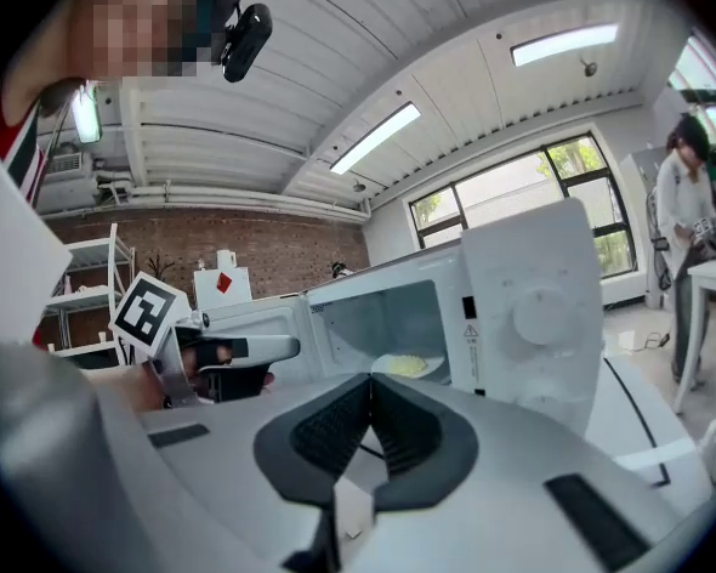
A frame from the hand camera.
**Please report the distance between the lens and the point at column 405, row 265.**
0.18m.

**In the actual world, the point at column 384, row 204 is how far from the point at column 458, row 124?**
1.85m.

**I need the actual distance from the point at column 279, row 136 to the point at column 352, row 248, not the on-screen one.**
2.21m.

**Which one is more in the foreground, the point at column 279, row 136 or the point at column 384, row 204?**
The point at column 279, row 136.

